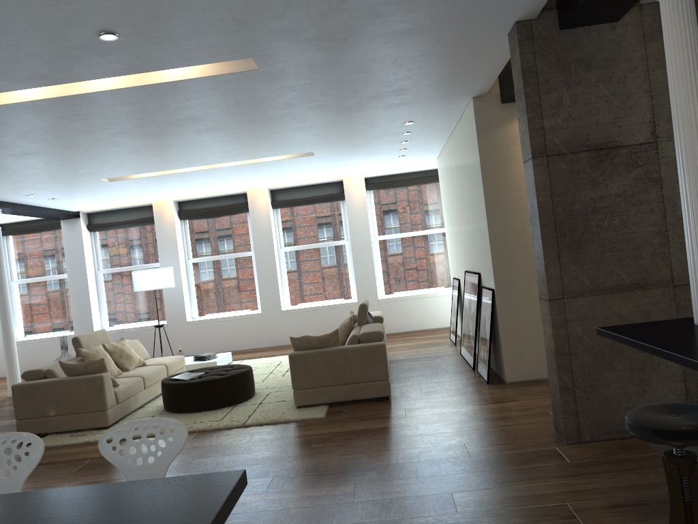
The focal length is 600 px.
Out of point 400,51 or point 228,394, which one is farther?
point 228,394

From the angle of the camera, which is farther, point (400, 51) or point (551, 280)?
point (400, 51)

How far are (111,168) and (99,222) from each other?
456 centimetres

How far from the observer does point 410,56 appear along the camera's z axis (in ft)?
15.6

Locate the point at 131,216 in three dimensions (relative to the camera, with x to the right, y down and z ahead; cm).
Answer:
(-426, -89, 1187)

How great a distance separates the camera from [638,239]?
4.22 meters

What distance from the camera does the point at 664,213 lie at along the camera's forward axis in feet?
13.8

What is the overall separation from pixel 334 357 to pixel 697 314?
12.2 feet

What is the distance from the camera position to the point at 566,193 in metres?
4.24

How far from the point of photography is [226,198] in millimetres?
11784

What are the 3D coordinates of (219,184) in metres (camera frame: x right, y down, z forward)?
(-2.19, -1.31, 10.22)

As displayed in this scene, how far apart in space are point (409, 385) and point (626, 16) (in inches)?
165

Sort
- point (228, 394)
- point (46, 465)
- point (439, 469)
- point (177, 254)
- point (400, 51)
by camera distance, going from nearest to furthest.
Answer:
point (439, 469) → point (400, 51) → point (46, 465) → point (228, 394) → point (177, 254)

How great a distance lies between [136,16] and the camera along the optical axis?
136 inches

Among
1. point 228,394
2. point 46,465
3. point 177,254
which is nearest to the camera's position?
point 46,465

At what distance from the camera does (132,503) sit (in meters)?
2.08

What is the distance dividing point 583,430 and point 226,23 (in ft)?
11.8

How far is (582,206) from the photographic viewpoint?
423 cm

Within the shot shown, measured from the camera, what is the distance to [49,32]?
3526mm

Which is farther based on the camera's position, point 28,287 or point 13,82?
point 28,287

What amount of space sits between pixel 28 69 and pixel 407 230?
8328mm

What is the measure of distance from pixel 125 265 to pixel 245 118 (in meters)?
7.03

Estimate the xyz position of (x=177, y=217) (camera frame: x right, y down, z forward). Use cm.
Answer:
(-332, -85, 1172)
